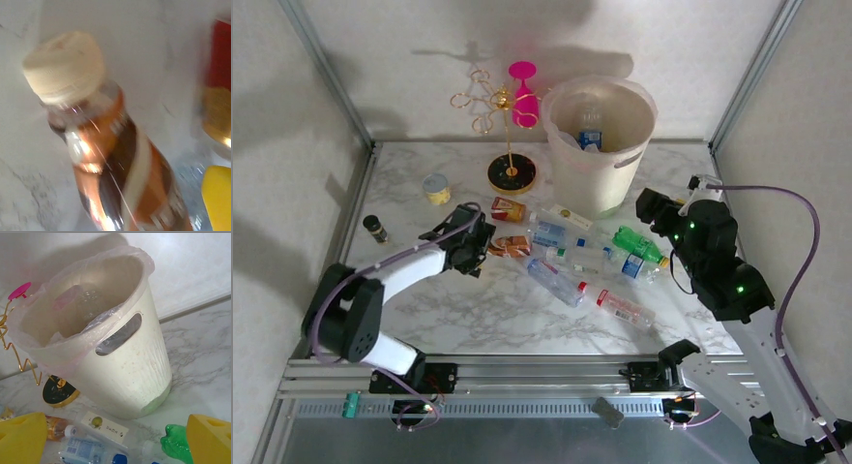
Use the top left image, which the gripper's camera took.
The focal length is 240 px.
Input: distance camera the brown bottle at (123, 168)
[mm]
Output: Around 106 millimeters.
Input: With respect to the gripper, is the brown bottle at (123, 168) located on the left or on the right?
Output: Right, that's it.
